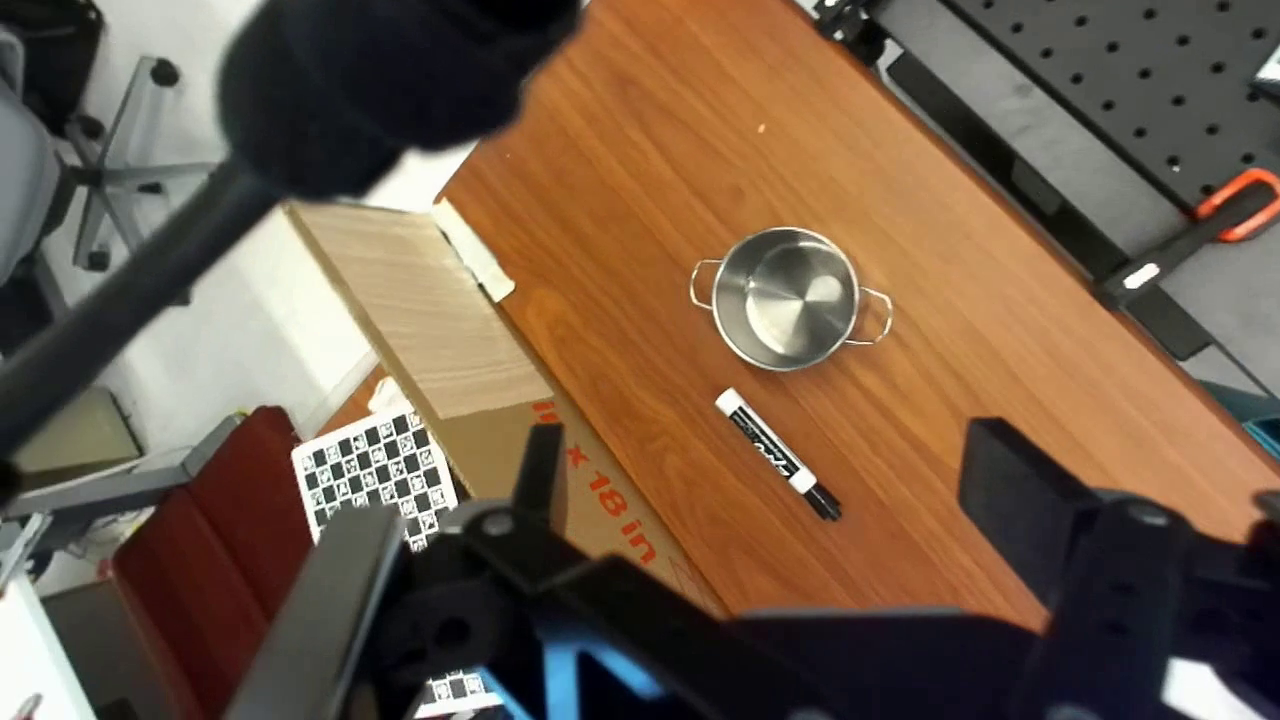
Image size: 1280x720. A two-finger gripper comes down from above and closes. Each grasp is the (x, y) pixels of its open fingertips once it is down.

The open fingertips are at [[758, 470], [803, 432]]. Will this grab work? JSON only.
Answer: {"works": true}

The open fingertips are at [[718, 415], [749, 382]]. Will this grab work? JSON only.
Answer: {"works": false, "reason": "off_balance"}

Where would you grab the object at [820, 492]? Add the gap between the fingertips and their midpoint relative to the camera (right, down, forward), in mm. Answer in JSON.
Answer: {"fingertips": [[763, 467], [797, 436]], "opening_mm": 37, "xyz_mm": [109, 70, 560]}

